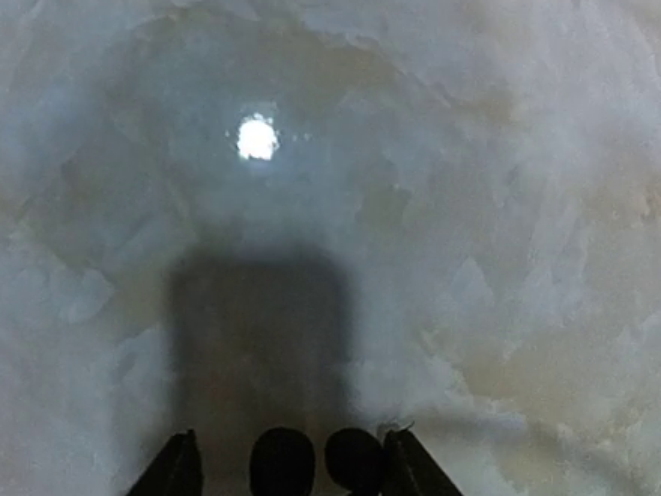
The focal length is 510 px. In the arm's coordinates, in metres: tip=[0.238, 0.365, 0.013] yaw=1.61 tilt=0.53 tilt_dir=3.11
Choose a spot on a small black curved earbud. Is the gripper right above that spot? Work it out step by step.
Small black curved earbud: pixel (281, 472)
Spot straight below the gripper: (290, 454)
Gap right in the image ≈ -0.002 m
Gap up in the image ≈ -0.004 m
Image right, in the arm's axes = (cos(yaw), sin(yaw)) = (cos(1.61), sin(1.61)) = (-0.039, 0.999)
Image up, in the arm's axes = (-sin(yaw), cos(yaw)) = (-0.999, -0.039)
Move = gap right × image right + gap up × image up = -0.002 × (-0.039, 0.999) + (-0.004) × (-0.999, -0.039) = (0.004, -0.002) m
New position = tip + move = (0.238, 0.365) + (0.004, -0.002) = (0.242, 0.363) m
Distance to move = √(0.004² + (-0.002)²) = 0.004 m
Lined up (within 0.02 m)? 0.004 < 0.02, so yes
